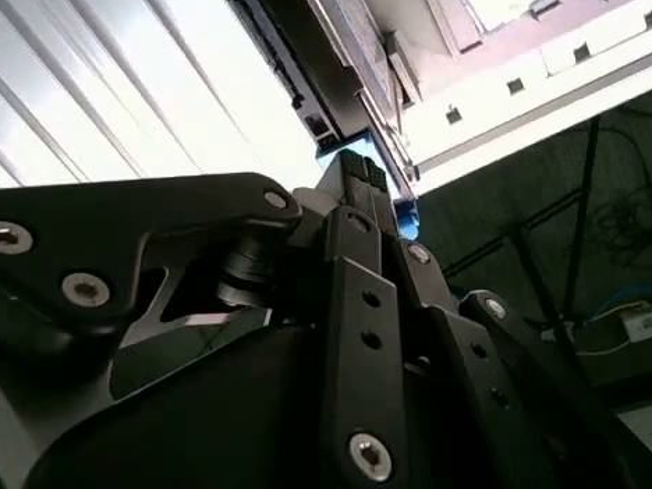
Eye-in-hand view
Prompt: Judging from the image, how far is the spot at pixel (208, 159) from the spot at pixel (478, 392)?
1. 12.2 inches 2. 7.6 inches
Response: 1. 12.2 inches

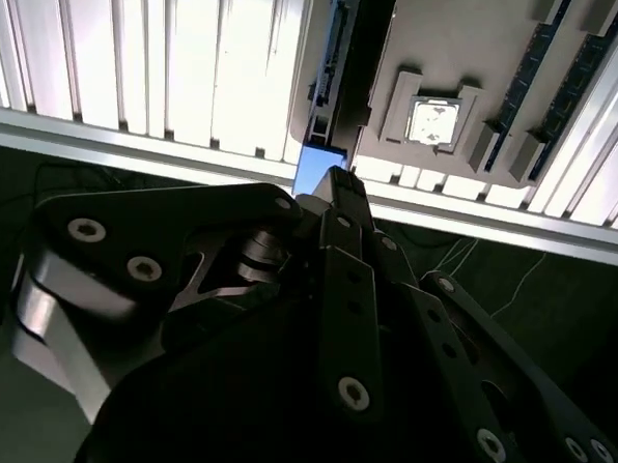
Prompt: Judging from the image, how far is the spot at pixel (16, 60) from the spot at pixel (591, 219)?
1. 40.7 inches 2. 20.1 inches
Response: 2. 20.1 inches

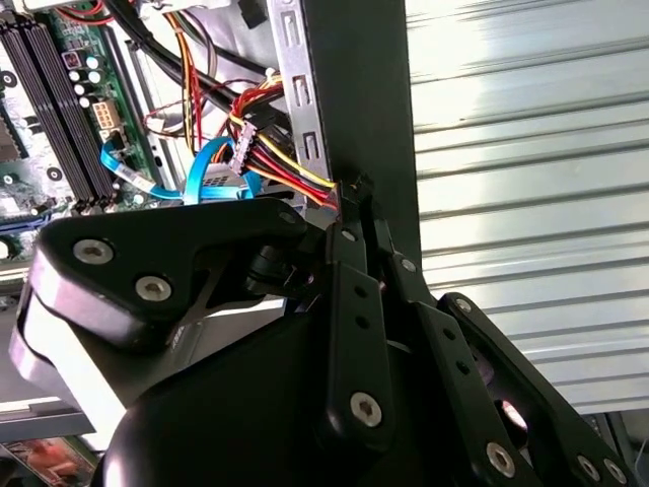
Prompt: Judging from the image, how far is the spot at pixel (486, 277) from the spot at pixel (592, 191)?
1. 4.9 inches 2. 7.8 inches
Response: 1. 4.9 inches

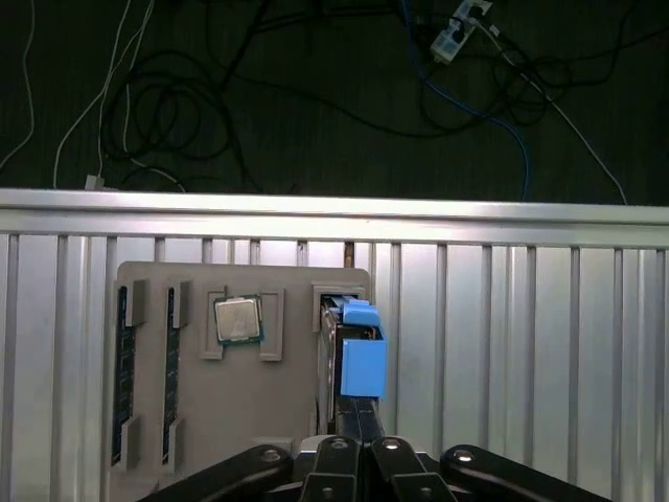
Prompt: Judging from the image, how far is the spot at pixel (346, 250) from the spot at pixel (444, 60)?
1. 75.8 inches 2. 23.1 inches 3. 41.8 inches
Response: 3. 41.8 inches

